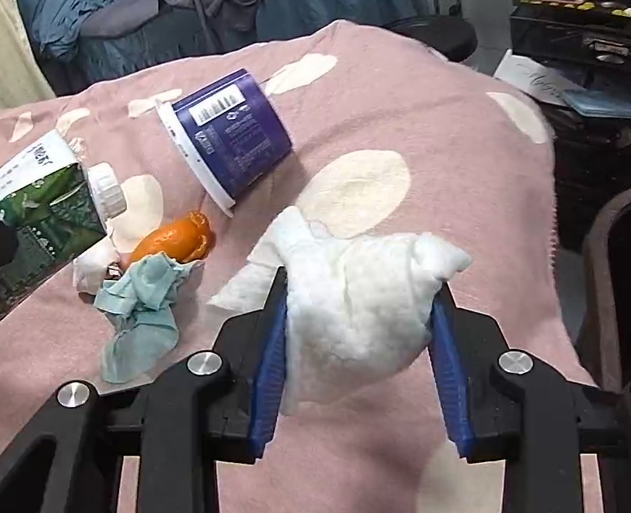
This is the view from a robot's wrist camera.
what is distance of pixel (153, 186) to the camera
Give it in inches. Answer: Its depth is about 13.7 inches.
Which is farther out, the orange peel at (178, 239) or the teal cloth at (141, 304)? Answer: The more distant is the orange peel.
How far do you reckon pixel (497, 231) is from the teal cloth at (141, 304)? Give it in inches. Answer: I get 8.1 inches.
